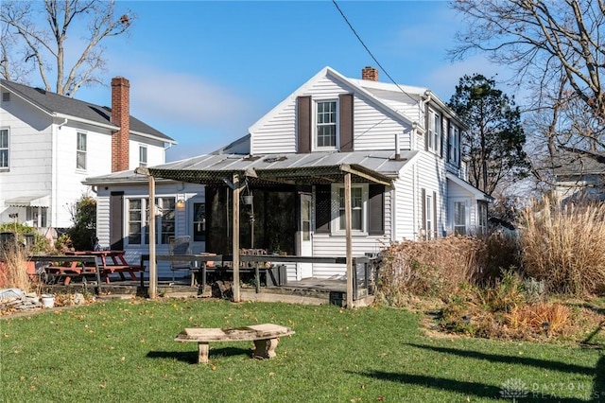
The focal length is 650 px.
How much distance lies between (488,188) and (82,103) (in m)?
20.6

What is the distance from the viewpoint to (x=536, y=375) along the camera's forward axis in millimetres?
7668

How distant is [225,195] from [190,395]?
448 inches

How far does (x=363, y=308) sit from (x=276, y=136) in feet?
25.3

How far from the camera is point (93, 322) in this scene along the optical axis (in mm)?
11336

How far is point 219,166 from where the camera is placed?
16.9m

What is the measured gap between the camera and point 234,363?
827 cm

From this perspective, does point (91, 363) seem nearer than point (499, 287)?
Yes

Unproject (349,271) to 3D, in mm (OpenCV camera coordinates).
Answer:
(946, 1404, 13086)

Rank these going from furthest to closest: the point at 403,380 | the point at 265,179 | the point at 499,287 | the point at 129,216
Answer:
the point at 129,216 > the point at 265,179 > the point at 499,287 > the point at 403,380

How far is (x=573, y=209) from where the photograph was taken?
1538 cm

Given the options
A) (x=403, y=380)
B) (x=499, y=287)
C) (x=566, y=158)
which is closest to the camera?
(x=403, y=380)

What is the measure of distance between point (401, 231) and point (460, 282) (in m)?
3.09

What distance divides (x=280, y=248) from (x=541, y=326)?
8058mm

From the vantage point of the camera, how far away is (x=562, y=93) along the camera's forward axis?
22.7m

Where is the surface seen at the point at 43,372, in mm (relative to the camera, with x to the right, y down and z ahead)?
(-3125, 2055, 7797)

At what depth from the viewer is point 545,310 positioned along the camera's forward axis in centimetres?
1096

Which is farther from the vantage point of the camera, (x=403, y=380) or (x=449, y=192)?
(x=449, y=192)

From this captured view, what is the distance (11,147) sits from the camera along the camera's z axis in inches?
971

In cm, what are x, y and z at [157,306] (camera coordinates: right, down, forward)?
(-296, 215, 1321)

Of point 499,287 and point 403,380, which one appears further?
point 499,287

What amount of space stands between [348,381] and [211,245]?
36.5 feet

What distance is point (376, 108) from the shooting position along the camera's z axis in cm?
1839
